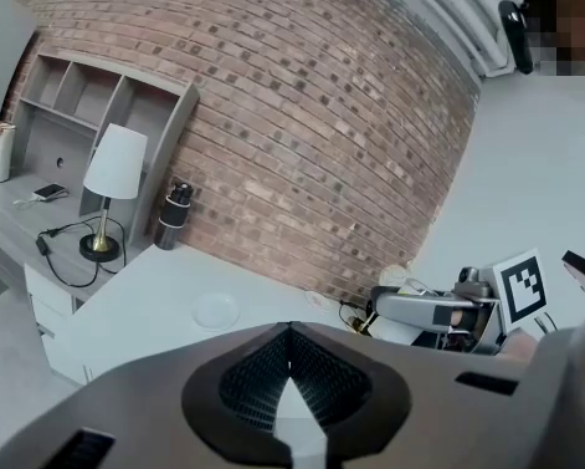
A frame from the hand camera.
Which has more distance from the camera: the point at column 178, row 88 or the point at column 393, row 183? The point at column 393, row 183.
Which has more distance from the camera: the point at column 390, row 168 or the point at column 277, row 123? The point at column 390, row 168.
Which has more distance from the camera: the point at column 353, row 74 or the point at column 400, row 244? The point at column 400, row 244.
Give me the range from the camera to the point at column 190, row 141. Use centimetres. Roughly is fine. Say it as you would aloud. Sixty-three centimetres.
